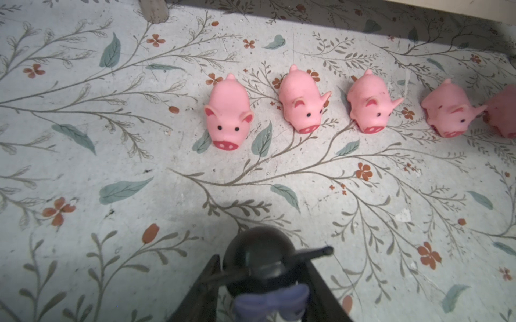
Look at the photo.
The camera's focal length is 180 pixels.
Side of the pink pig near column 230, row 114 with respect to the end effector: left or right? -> left
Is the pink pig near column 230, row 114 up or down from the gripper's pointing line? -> up
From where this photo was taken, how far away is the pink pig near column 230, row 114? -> 12.0 cm
